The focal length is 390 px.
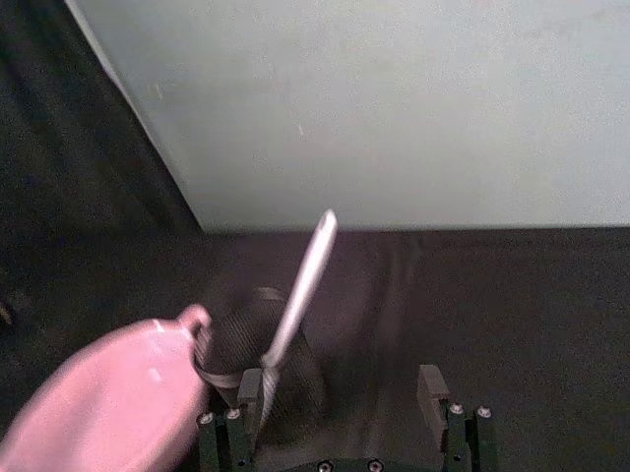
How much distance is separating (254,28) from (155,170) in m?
0.455

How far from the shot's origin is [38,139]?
84.9cm

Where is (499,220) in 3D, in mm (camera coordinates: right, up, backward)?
(384, 33, -802)

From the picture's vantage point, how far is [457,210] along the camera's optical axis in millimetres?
821

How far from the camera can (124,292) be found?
58.3 cm

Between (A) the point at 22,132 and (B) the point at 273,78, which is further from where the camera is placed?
(A) the point at 22,132

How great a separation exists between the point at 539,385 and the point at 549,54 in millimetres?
523

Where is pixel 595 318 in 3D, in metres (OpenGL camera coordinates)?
(0.248, -0.072, -0.339)

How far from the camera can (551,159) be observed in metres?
0.690

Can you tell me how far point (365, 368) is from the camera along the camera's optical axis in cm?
37.4

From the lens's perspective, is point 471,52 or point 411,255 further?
point 471,52

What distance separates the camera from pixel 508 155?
71.0 cm

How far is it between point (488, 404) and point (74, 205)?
975 millimetres

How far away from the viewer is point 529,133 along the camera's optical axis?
673 mm

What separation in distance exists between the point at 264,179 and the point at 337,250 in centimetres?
48.7

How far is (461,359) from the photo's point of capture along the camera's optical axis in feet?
1.146

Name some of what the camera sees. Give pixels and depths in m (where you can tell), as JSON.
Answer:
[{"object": "bowl", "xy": [103, 405], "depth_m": 0.374}, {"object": "spoon", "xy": [300, 285]}, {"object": "cup", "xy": [237, 346], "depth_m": 0.334}]

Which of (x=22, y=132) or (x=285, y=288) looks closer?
(x=285, y=288)
